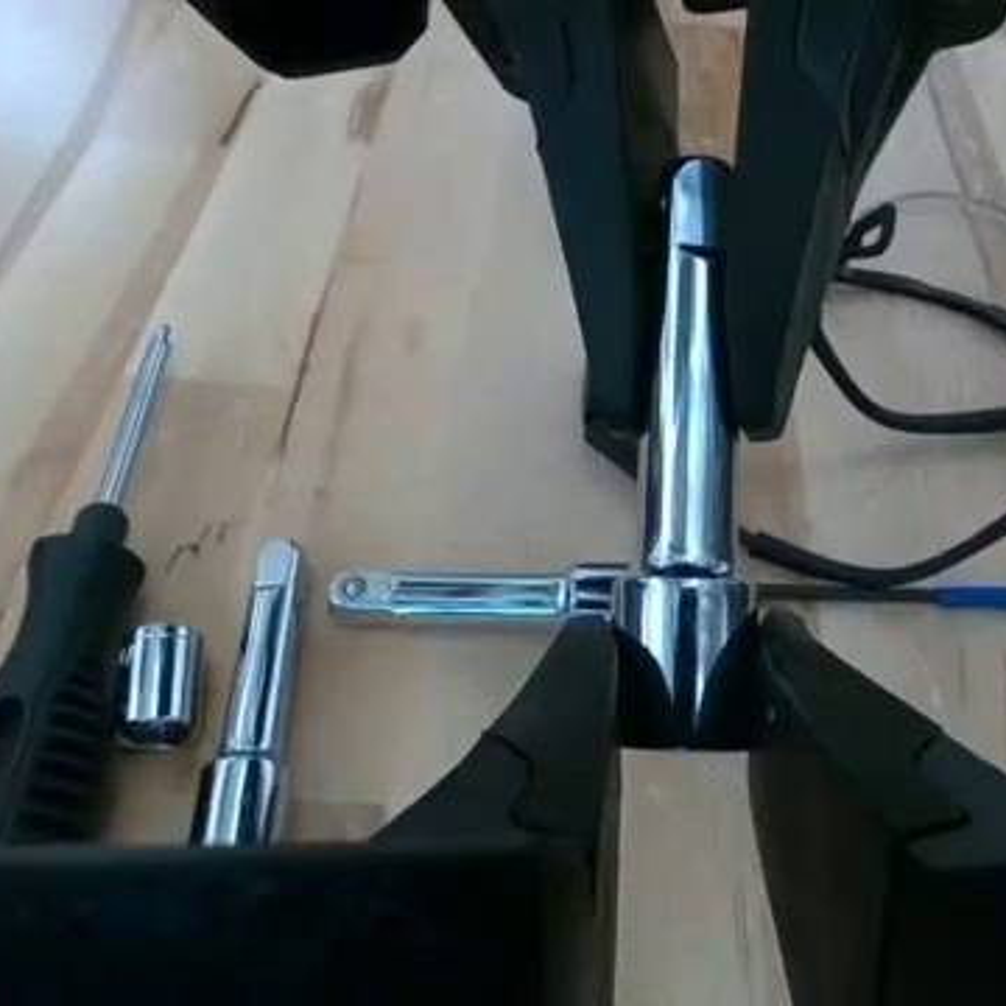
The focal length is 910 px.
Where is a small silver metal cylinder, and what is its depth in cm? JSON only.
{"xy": [160, 660], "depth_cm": 17.4}
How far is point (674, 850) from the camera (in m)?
0.175
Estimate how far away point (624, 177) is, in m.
0.104
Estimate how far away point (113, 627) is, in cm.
17.9
